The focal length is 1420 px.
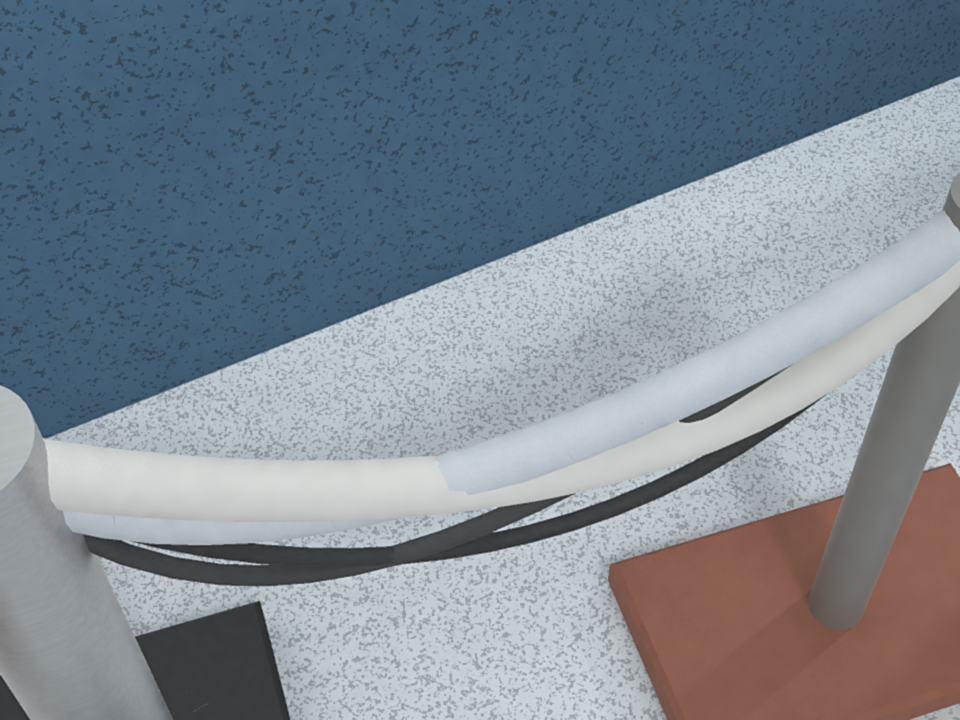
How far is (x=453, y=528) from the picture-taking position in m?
0.336

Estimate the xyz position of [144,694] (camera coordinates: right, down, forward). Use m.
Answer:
(-0.079, 0.079, 0.335)

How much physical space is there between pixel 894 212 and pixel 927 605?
0.185 m

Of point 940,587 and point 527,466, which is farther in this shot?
point 940,587

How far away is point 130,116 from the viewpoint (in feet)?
2.060

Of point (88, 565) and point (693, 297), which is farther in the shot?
point (693, 297)

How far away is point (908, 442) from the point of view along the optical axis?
14.06 inches

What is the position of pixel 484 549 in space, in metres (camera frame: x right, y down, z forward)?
(0.001, 0.046, 0.343)

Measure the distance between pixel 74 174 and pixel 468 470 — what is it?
38.6 centimetres

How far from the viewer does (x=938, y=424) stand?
353mm

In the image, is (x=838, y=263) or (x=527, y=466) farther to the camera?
(x=838, y=263)

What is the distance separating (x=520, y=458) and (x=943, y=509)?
209mm

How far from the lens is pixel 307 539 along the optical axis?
47.9cm

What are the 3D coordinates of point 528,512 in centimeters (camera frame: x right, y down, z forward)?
(1.2, 3.6, 33.6)

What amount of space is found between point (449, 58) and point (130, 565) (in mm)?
441

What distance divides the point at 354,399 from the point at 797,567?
0.168 meters

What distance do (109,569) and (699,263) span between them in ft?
0.814

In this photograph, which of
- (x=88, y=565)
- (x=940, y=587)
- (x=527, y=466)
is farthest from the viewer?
(x=940, y=587)

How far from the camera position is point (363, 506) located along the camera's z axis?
11.96 inches

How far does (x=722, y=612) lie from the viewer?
0.443 meters

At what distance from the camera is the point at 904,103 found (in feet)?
1.984

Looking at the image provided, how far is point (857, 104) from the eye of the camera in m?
0.885

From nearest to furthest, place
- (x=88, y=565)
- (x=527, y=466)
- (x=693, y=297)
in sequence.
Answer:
(x=88, y=565) < (x=527, y=466) < (x=693, y=297)
